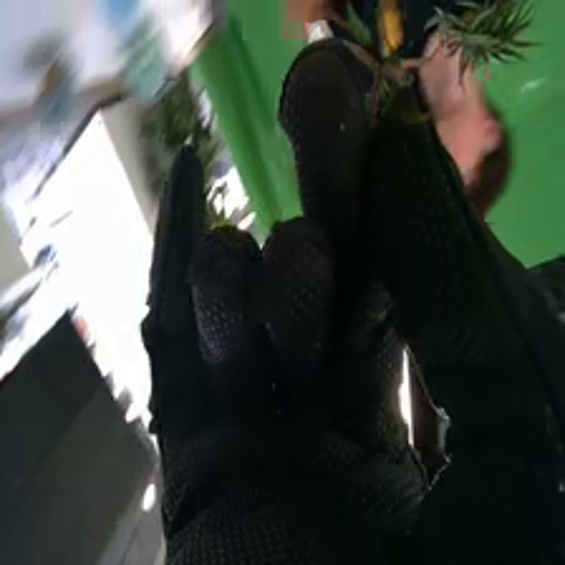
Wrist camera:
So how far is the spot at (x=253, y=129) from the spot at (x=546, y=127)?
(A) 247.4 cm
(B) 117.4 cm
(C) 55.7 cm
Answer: B
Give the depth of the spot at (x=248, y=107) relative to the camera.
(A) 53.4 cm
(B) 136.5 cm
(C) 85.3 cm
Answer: B
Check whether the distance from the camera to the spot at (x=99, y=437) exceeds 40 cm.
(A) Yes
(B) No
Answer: A
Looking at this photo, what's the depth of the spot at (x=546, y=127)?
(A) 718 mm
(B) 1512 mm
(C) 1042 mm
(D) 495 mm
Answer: C
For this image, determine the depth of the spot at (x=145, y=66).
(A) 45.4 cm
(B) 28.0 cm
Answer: B
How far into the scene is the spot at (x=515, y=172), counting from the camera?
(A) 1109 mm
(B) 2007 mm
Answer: A
